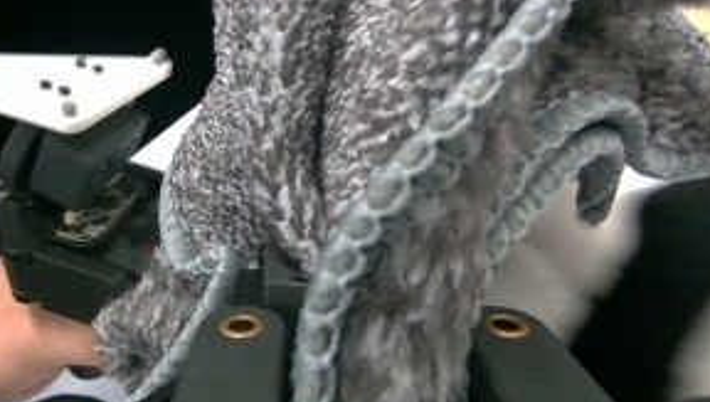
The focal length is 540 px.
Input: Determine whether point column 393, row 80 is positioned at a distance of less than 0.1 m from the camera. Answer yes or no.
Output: Yes.
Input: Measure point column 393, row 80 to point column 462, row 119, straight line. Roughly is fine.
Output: Close to 0.01 m.
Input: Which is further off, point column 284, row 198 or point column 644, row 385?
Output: My answer is point column 644, row 385.
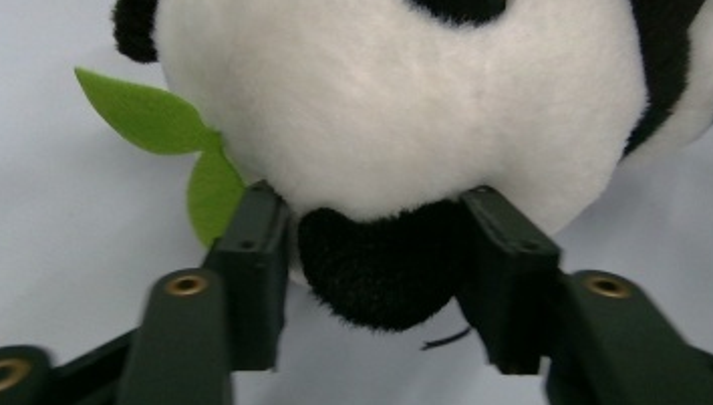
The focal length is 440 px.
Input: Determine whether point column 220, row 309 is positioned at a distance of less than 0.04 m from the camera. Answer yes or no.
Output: No.
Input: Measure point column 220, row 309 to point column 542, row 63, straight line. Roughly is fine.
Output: Close to 0.09 m.
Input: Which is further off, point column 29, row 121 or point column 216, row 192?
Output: My answer is point column 29, row 121.
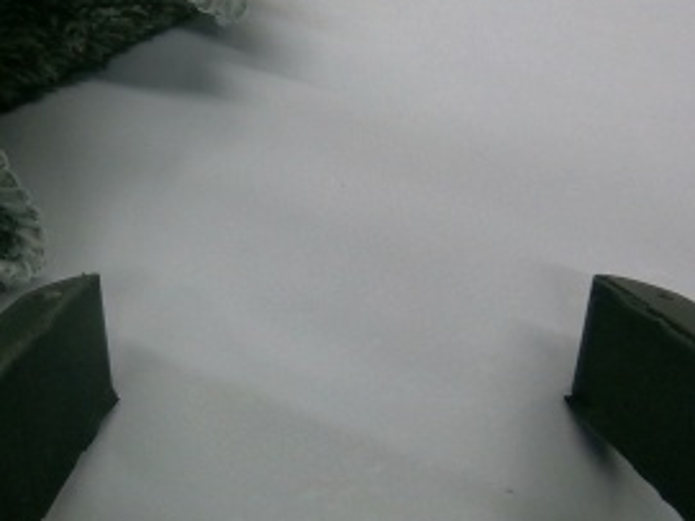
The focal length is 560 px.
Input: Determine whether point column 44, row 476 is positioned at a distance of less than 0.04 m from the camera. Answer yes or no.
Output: No.
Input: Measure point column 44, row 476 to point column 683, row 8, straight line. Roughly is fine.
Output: Close to 0.18 m.
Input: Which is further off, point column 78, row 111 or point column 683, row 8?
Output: My answer is point column 683, row 8.
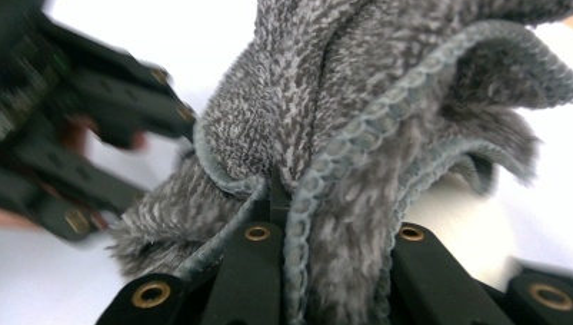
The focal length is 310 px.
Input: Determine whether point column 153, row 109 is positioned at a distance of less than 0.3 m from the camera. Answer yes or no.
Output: Yes.
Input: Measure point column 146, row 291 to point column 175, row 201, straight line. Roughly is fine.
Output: Close to 0.06 m.
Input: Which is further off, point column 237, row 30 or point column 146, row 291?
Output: My answer is point column 237, row 30.
